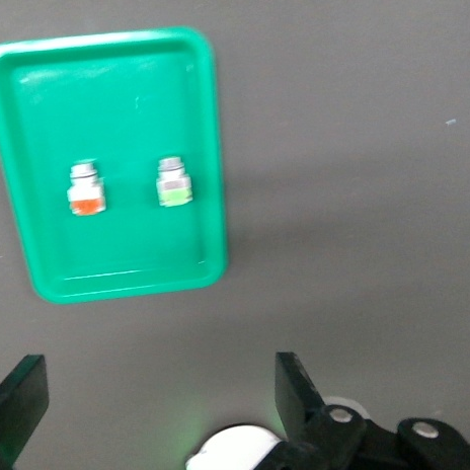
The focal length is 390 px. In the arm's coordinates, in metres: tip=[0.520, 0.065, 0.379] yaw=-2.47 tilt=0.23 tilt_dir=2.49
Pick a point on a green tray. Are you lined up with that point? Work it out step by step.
Green tray: pixel (120, 100)
Spot straight below the gripper: (162, 194)
Error right in the image ≈ -0.049 m
Error up in the image ≈ 0.115 m
Image right, in the arm's axes = (cos(yaw), sin(yaw)) = (cos(-2.47), sin(-2.47)) = (-0.783, -0.622)
Image up, in the arm's axes = (-sin(yaw), cos(yaw)) = (0.622, -0.783)
Move = error right * image right + error up * image up = -0.049 * (-0.783, -0.622) + 0.115 * (0.622, -0.783) = (0.110, -0.060) m
New position = tip + move = (0.520, 0.065) + (0.110, -0.060) = (0.630, 0.005) m
Length of the move = sqrt(0.110^2 + (-0.060)^2) = 0.125 m
Lined up (within 0.02 m)? 0.125 >= 0.02, so no
